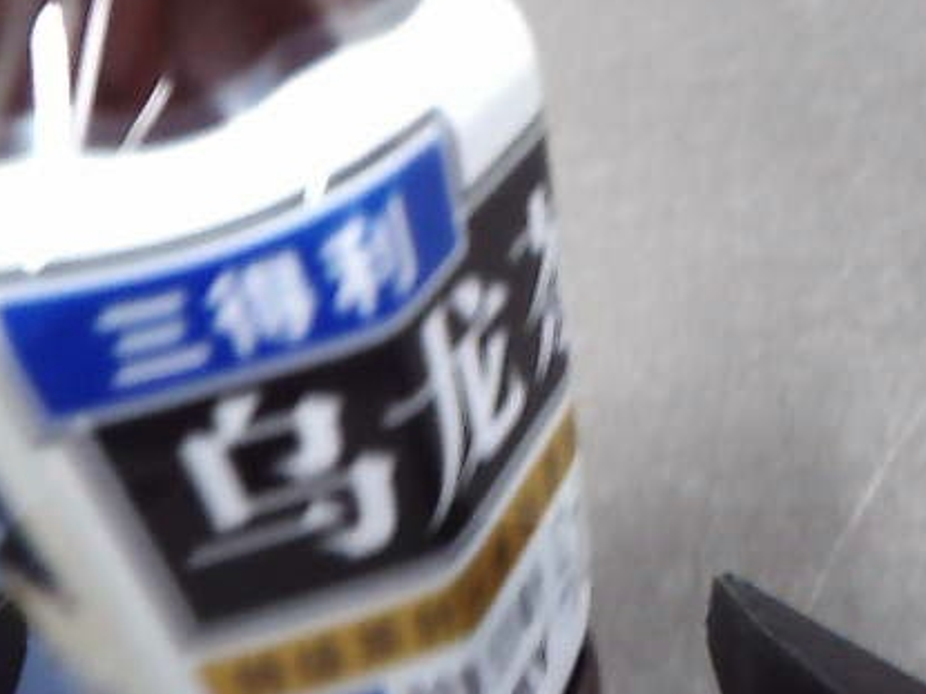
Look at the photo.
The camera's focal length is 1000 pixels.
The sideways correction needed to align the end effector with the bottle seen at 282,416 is 0.7 cm to the left.
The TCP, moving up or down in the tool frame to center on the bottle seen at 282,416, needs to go 4.4 cm up.
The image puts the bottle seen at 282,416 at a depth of 7.0 cm.
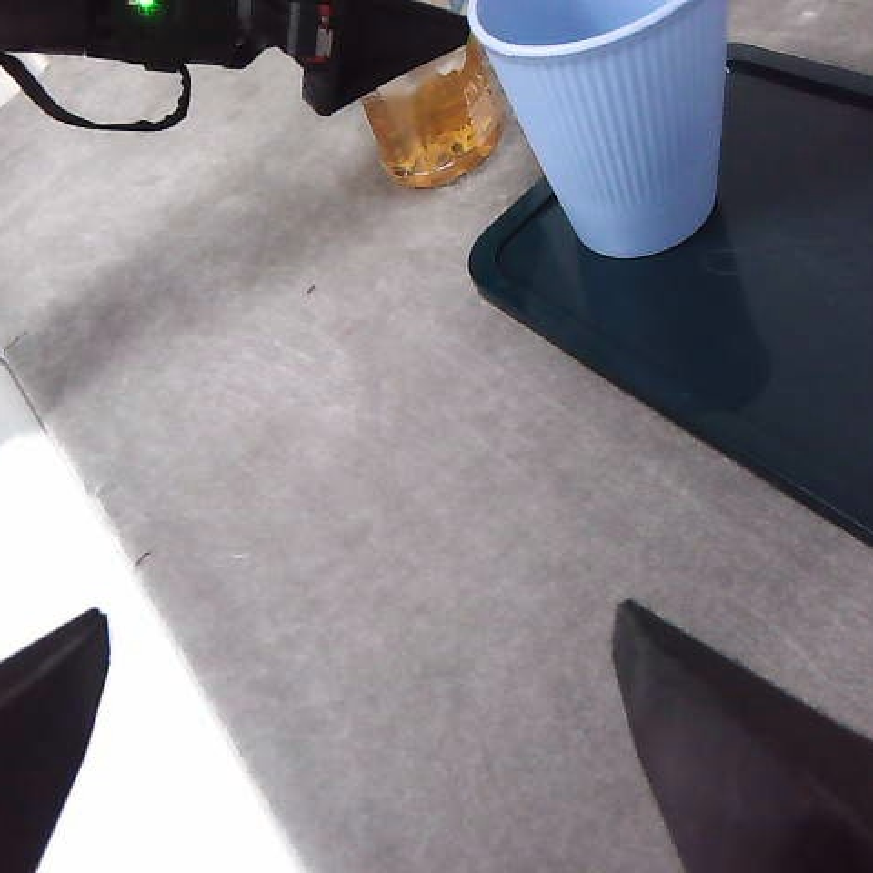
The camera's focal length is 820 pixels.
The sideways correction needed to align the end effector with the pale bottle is 3.4 cm to the right.
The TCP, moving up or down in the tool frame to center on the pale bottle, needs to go 6.8 cm up.
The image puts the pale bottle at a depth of 38.6 cm.
